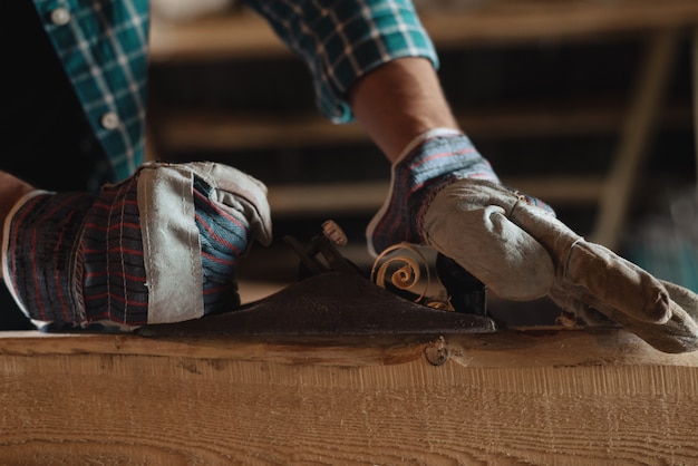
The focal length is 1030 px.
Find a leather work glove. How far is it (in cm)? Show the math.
Location: (521, 243)
Edges: (391, 174), (697, 337)
Size in pixels = √((697 - 391)² + (337 - 174)²) = 347 px
Actual size ≈ 21.8 cm
Depth = focal length × actual size / size in pixels = 1030 × 21.8 / 347 = 64.7 cm
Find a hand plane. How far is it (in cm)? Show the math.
Location: (347, 302)
Edges: (136, 332), (484, 295)
Size in pixels = √((484 - 136)² + (332 - 295)²) = 350 px
Actual size ≈ 22.7 cm
Depth = focal length × actual size / size in pixels = 1030 × 22.7 / 350 = 66.8 cm
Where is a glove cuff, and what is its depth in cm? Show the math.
Location: (423, 184)
Edges: (368, 249), (466, 136)
Size in pixels = √((466 - 368)² + (249 - 136)²) = 150 px
Actual size ≈ 10.5 cm
Depth = focal length × actual size / size in pixels = 1030 × 10.5 / 150 = 72.1 cm
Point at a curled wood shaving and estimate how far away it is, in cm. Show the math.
Location: (406, 273)
Edges: (380, 253), (452, 310)
Size in pixels = √((452 - 380)² + (310 - 253)²) = 92 px
Actual size ≈ 6.2 cm
Depth = focal length × actual size / size in pixels = 1030 × 6.2 / 92 = 69.4 cm
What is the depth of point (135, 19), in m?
0.897
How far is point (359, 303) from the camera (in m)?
0.669
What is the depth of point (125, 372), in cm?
67.3
